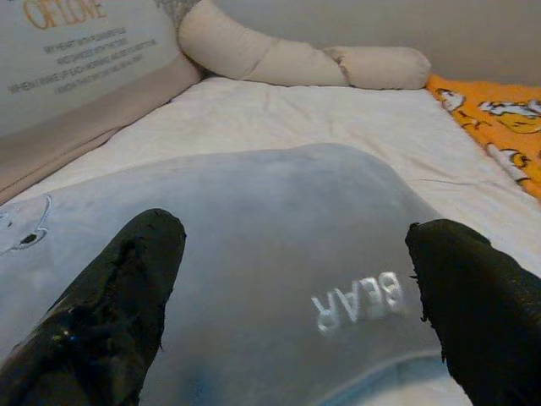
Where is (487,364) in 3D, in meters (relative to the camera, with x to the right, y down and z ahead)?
(0.043, 0.032, 0.068)

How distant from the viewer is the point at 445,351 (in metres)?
0.082

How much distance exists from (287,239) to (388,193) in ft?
0.329

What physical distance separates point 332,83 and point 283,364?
89.3 centimetres

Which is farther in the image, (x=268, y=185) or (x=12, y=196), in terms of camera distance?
(x=12, y=196)

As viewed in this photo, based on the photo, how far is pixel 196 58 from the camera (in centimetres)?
97.3

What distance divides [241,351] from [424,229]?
117mm

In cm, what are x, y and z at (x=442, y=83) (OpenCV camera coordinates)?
(48.2, -32.9, 96.0)

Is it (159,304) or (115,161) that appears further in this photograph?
(115,161)

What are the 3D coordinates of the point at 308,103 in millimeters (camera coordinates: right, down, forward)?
(90, -236, 835)

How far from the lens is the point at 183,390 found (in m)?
0.159

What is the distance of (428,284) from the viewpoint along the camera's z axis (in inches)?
3.56

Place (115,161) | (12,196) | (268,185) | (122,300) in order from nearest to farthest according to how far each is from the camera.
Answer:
1. (122,300)
2. (268,185)
3. (12,196)
4. (115,161)

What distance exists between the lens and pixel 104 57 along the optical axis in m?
0.643

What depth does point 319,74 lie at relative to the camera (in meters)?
0.951

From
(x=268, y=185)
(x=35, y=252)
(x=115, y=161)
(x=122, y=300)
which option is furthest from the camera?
(x=115, y=161)

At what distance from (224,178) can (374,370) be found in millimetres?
161

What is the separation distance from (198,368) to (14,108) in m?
0.511

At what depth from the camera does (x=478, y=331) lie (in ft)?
0.233

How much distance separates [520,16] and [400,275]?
1.078 m

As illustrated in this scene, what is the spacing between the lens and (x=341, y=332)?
196 millimetres

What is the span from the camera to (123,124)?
0.686 metres

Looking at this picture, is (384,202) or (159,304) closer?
(159,304)
